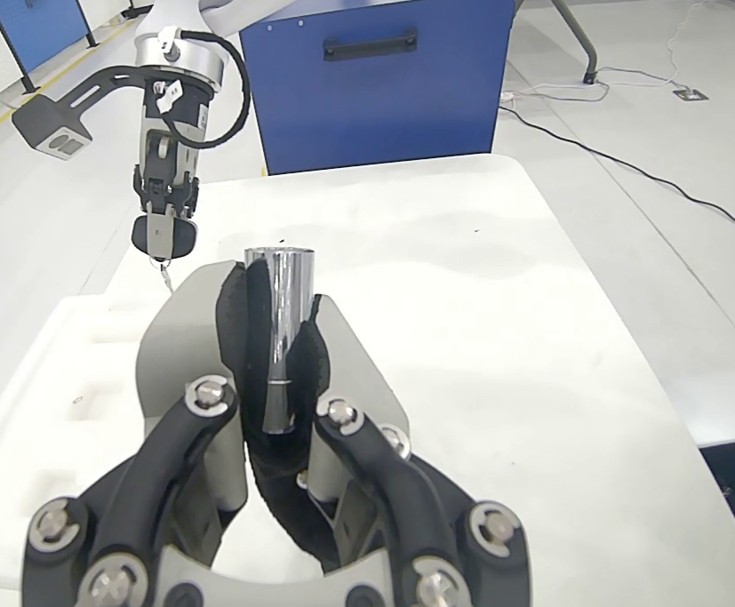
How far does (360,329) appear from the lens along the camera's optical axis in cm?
46.6

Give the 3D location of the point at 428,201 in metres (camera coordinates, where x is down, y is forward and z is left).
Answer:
(-0.146, 0.635, -0.086)

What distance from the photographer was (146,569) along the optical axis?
5.6cm

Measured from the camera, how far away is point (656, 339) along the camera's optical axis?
123.9 cm

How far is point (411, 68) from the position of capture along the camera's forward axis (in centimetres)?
68.1

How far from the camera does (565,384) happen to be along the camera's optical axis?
41.5 cm

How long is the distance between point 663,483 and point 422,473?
0.354 meters

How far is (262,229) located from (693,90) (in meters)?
2.631

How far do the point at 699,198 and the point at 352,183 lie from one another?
1552 millimetres

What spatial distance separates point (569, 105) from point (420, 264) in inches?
84.70

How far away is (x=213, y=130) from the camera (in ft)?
7.618

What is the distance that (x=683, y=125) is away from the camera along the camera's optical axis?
205.6 cm

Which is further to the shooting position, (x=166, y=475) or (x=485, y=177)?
(x=485, y=177)

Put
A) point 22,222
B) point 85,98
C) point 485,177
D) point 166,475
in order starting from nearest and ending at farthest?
point 166,475, point 85,98, point 485,177, point 22,222

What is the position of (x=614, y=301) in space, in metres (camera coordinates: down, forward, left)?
(-0.005, 1.340, -0.693)

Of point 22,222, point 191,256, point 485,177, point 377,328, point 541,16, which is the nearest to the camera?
point 377,328

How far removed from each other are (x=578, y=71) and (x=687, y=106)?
24.22 inches

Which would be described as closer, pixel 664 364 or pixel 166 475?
pixel 166 475

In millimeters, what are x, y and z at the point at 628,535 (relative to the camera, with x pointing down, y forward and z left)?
(162, 323, -182)

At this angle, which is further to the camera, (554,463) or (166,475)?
(554,463)

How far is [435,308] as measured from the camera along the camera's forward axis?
1.589 feet

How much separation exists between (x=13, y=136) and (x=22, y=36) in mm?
1444

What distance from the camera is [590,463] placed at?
14.24 inches
